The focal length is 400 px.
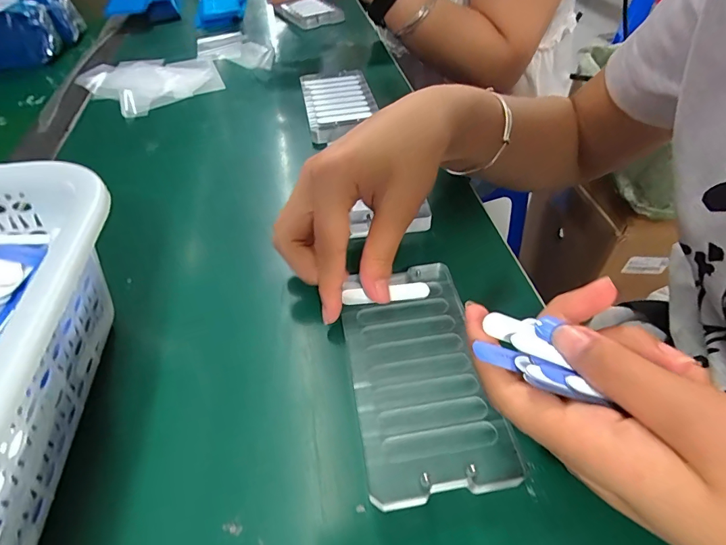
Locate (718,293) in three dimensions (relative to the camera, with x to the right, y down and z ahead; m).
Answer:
(0.195, 0.011, 0.219)

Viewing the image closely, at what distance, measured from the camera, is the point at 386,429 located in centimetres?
18.2

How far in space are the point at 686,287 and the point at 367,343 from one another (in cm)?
24.3

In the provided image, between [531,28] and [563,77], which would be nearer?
[531,28]

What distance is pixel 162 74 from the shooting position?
46.9 centimetres

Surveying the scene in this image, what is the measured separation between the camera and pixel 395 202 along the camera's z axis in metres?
0.216

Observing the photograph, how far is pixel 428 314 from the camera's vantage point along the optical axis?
224 millimetres

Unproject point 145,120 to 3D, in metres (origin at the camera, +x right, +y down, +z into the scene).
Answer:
(-0.219, -0.154, 0.404)

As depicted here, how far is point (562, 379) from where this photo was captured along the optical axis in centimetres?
15.1

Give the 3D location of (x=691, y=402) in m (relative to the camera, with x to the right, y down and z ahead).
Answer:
(0.102, 0.040, 0.124)

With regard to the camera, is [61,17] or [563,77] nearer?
[61,17]

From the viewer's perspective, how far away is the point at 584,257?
0.765 m

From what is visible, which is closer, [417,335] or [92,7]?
[417,335]

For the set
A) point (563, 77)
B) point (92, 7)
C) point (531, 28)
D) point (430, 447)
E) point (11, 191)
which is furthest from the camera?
point (92, 7)

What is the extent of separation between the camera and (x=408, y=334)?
0.706 feet

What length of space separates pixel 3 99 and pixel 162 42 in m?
0.231

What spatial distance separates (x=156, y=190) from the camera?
351 mm

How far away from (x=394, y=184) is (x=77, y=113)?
391 millimetres

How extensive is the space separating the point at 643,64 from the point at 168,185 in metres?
0.379

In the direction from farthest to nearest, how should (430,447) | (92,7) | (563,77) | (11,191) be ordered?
(92,7) > (563,77) > (11,191) > (430,447)

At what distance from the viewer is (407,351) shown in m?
0.207

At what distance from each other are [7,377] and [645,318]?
15.28 inches

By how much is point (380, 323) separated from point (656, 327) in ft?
0.766
